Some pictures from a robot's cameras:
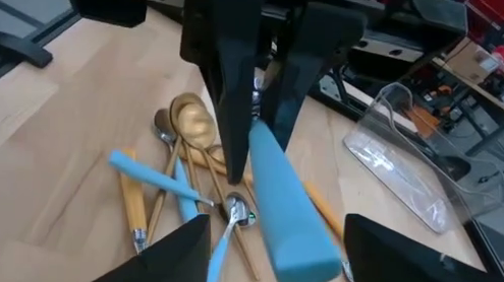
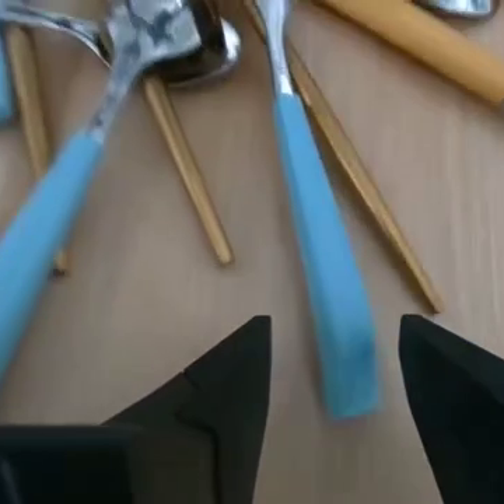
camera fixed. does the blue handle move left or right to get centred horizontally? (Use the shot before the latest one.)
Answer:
Right
